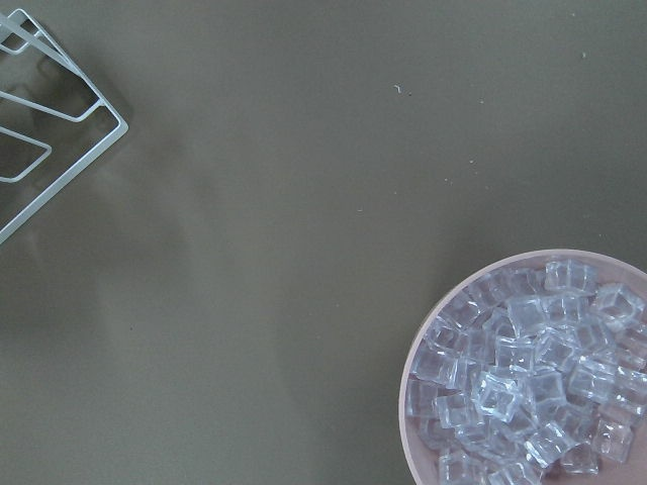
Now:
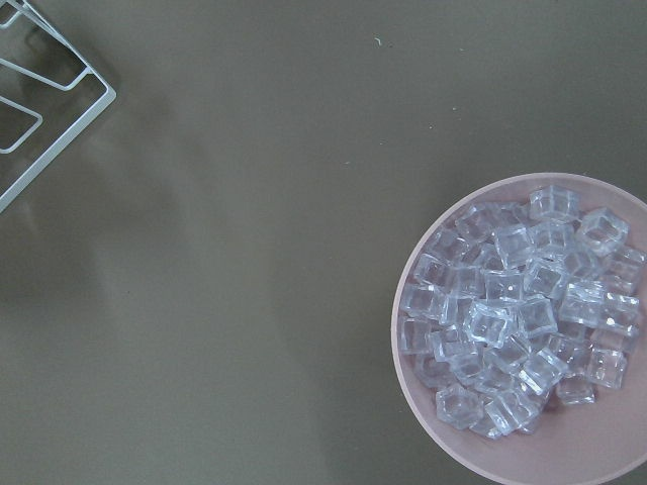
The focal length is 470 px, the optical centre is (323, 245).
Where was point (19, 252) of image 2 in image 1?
[21, 282]
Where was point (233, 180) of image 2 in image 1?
[242, 221]
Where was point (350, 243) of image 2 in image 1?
[358, 292]
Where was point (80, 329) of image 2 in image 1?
[79, 364]
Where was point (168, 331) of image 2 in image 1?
[168, 372]
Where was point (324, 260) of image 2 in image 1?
[330, 308]
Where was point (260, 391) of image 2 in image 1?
[259, 437]
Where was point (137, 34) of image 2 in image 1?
[153, 67]
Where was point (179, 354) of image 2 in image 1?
[178, 395]
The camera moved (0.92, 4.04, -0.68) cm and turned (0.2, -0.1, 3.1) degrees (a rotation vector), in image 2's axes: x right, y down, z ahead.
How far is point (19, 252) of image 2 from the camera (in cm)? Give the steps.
Same point in image 1: (21, 282)
Lens distortion: small
Without the rotation = (21, 282) rotated by (-0.2, 0.1, -3.1) degrees = (25, 300)
Shift in y = 300 - 252 = 48 px
Pixels from centre = 300 - 245 = 55 px
Depth = (focal length × move down - pixels from centre × move ahead) / shift = (470 × 4.04 - 55 × (-0.68)) / 48 = (1898.8 - (-37.4)) / 48 = 1936.2 / 48 = 40.3 cm
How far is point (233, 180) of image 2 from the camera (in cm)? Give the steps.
Same point in image 1: (242, 221)
Lens distortion: small
Without the rotation = (242, 221) rotated by (-0.2, 0.1, -3.1) degrees = (242, 227)
Shift in y = 227 - 180 = 47 px
Pixels from centre = 227 - 245 = -18 px
Depth = (focal length × move down - pixels from centre × move ahead) / shift = (470 × 4.04 - (-18) × (-0.68)) / 47 = (1898.8 - 12.24) / 47 = 1886.56 / 47 = 40.1 cm
